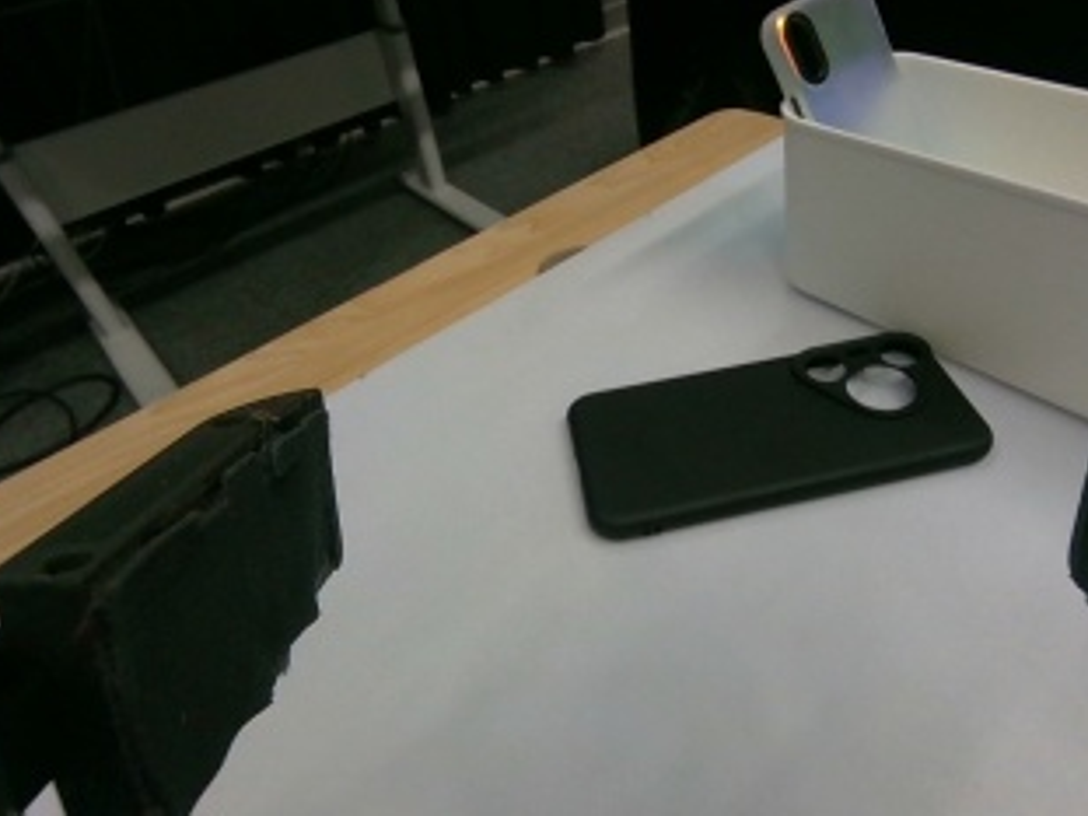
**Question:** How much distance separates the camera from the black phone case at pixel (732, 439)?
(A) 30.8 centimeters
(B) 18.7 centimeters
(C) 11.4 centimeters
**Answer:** A

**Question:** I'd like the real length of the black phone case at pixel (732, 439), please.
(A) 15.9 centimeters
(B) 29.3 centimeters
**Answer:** A

